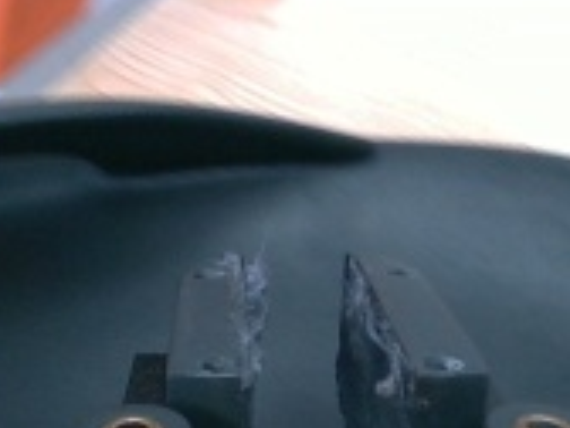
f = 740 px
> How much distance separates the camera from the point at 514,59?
About 21.2 cm from the camera.
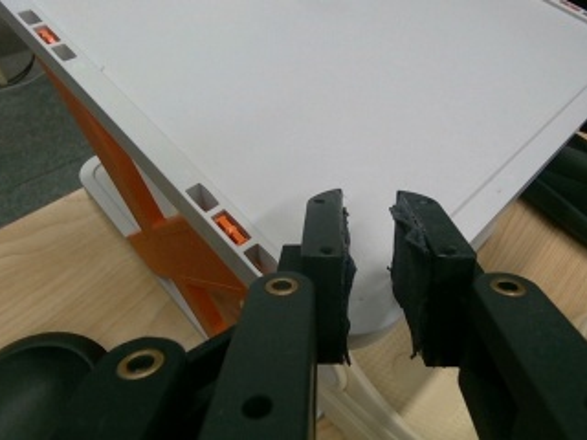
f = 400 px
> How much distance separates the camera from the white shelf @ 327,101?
About 15.8 cm from the camera.
